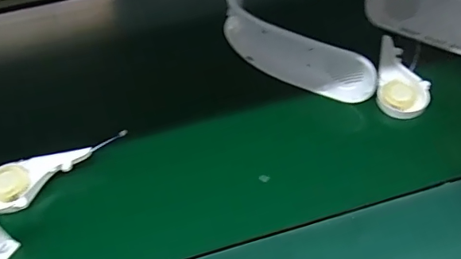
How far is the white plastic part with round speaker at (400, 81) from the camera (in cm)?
44.9
